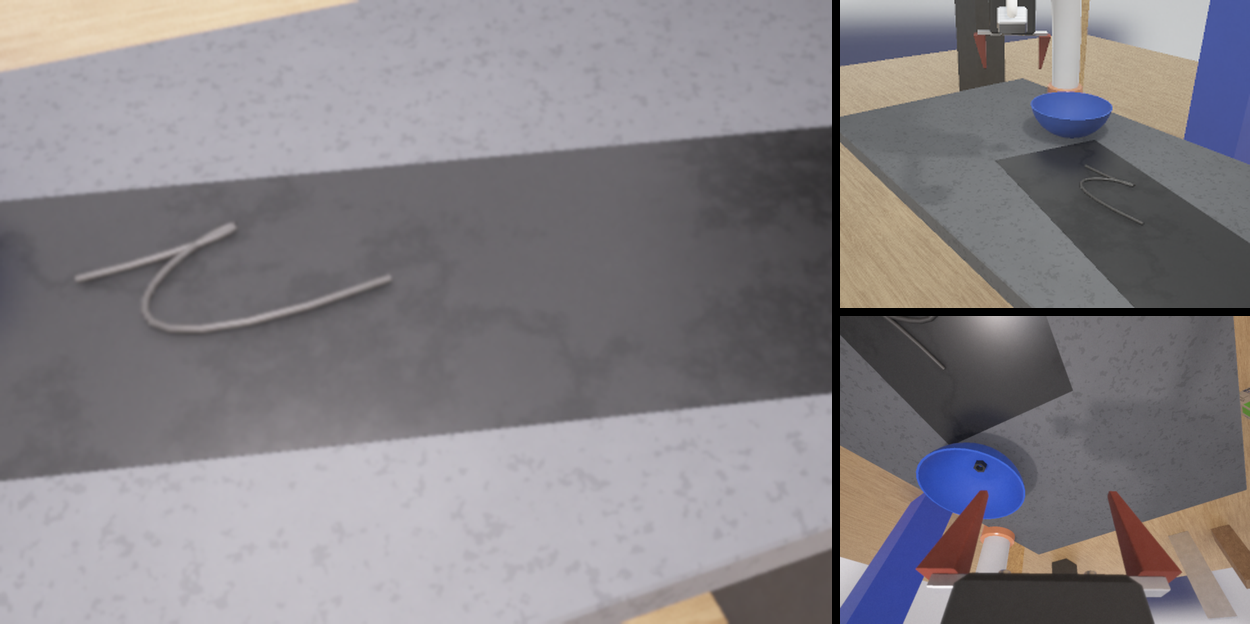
depth from camera for pixel 933,324
I need it in inches. Round it. 8
Is the nut @ 979,467 at less than 18 inches from the camera? Return a boolean. true
Need depth of the bowl @ 963,482 from the camera. I need it in inches. Round it. 14
Estimate how far from the lens pixel 1096,347 is. I need it in inches. Round it. 8
Which one is closer to the lens, pixel 898,418 or pixel 1131,364, in this image? pixel 1131,364
Pixel 1161,522 and pixel 877,322: which is further from the camera? pixel 1161,522
Between pixel 933,324 and the bowl @ 963,482, how far is it? I need it in inches. Round it. 9
